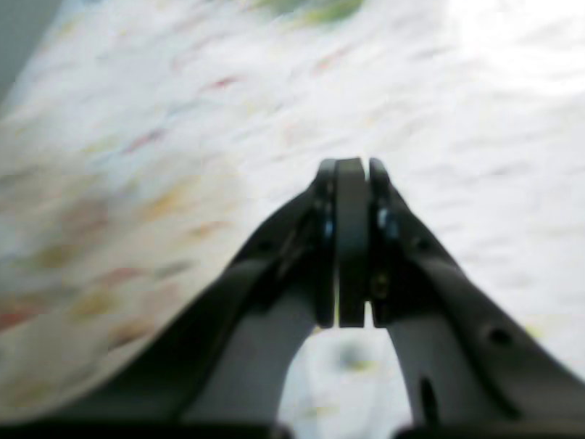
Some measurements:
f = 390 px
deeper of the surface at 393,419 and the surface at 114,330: surface at 114,330
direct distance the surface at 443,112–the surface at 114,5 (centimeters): 23.5
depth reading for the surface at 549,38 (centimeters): 23.2
